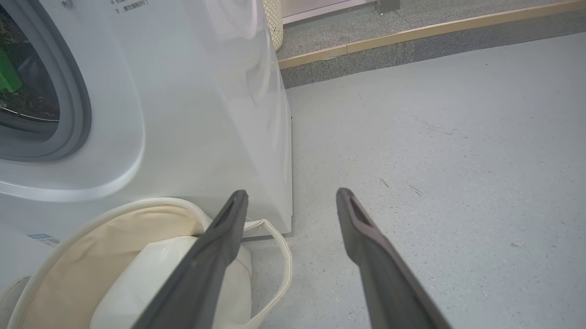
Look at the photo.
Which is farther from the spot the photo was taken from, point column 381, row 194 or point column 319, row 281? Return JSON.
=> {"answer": "point column 381, row 194"}
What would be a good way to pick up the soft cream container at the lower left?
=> Lift it by its handle
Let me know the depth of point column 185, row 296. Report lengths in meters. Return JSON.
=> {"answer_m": 0.060}
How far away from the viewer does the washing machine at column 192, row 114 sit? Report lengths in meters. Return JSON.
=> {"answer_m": 0.248}
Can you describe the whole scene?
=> A white front-loading washing machine stands on a pale grey floor, with a cream-coloured basket or bag holding something white in front of it. Behind the floor is a raised speckled ledge with a tan edge strip. Two dark gripper fingers reach in from the bottom of the view.
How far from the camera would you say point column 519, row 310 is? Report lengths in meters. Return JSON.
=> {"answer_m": 0.327}
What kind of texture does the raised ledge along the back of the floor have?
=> Speckled, grainy grey
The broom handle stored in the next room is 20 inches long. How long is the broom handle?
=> 20 inches
